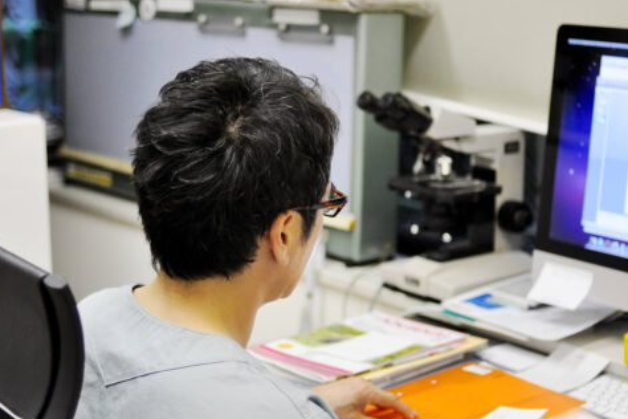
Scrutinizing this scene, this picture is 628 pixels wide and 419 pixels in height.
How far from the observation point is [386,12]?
235cm

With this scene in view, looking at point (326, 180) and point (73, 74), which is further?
point (73, 74)

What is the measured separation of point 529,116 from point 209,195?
1.36 m

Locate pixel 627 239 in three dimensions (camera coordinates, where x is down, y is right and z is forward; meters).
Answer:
(0.05, 0.55, 1.80)

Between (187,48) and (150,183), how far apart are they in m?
1.72

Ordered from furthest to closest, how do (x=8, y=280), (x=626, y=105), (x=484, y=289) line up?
(x=484, y=289) → (x=626, y=105) → (x=8, y=280)

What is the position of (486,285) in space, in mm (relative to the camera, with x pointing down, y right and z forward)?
(160, 362, 2132)

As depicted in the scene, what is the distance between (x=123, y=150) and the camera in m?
3.16

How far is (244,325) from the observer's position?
1227 millimetres

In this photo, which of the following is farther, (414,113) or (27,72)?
(27,72)

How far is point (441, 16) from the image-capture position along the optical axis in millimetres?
2443

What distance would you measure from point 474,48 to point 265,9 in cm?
52

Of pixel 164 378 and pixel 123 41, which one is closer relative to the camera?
pixel 164 378

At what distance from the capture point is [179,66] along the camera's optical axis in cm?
286

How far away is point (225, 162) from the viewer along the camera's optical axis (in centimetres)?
111

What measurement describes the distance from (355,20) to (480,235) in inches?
22.0

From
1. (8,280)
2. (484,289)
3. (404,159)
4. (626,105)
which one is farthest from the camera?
(404,159)

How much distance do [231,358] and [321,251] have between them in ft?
4.39

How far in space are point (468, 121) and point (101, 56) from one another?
144 cm

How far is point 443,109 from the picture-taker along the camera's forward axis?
2160 mm

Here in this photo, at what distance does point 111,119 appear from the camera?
319 cm

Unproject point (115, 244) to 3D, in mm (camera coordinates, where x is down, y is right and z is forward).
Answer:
(111, -625, 3183)

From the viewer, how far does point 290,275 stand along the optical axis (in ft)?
4.09
